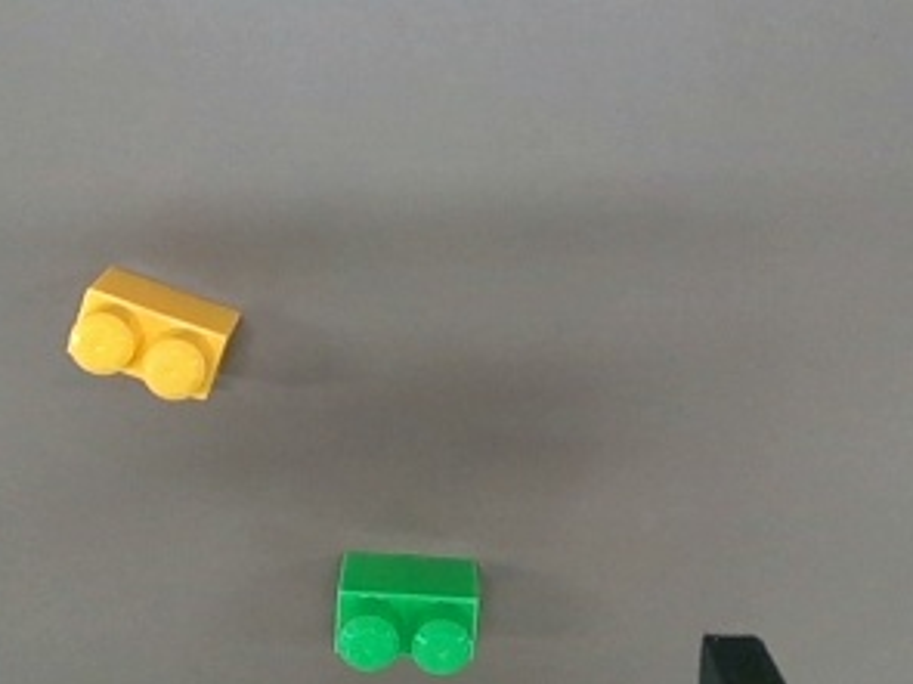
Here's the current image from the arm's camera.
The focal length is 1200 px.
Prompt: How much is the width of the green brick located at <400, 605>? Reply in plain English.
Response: 61 mm

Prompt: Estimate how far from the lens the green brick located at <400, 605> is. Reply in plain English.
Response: About 527 mm.

